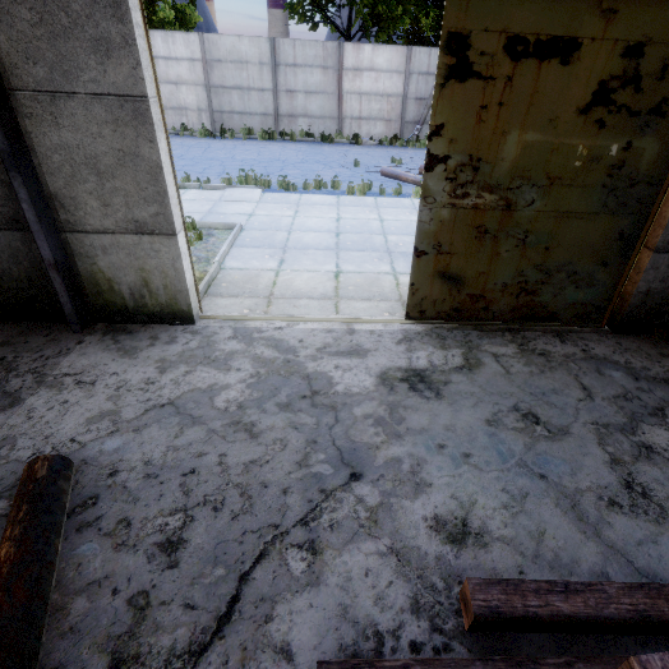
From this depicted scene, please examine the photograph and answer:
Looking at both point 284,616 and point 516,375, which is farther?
point 516,375

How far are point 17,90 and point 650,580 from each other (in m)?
6.61

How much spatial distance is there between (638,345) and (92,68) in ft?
22.3

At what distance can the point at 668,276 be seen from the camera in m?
4.88

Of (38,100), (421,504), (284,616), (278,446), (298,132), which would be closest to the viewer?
(284,616)

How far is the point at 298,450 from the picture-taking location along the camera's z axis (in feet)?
12.0

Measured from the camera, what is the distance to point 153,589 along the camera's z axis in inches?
106

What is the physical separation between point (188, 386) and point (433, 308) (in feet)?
10.4

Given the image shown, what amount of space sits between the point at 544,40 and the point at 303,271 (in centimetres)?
447

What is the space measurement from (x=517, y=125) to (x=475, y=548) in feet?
13.4

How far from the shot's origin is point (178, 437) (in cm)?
378

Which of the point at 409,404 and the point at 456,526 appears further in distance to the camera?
the point at 409,404

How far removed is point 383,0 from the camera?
20.0 meters

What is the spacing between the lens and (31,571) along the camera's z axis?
8.21 feet

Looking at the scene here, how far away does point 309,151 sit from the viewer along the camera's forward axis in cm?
1680

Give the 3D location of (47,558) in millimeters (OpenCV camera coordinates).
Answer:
(-1766, 1392, 2623)

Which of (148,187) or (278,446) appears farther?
(148,187)

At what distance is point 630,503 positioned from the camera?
317 centimetres

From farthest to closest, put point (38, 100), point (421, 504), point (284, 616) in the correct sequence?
point (38, 100), point (421, 504), point (284, 616)

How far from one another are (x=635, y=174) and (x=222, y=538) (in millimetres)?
5543

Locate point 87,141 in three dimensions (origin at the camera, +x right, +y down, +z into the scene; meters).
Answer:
(-2.41, -1.90, 4.24)

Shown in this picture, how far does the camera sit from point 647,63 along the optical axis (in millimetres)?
3900

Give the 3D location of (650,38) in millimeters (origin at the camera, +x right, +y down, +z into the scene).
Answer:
(3041, -2837, 3800)
